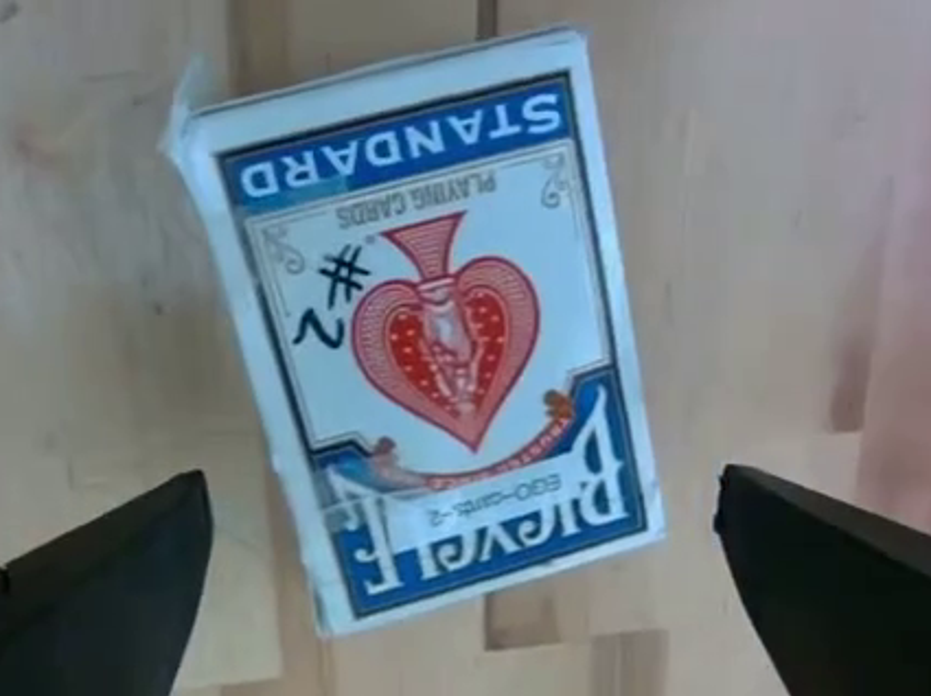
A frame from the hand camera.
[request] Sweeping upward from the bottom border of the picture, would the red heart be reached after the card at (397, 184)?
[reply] No.
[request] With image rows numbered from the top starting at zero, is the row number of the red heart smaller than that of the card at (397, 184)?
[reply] No.
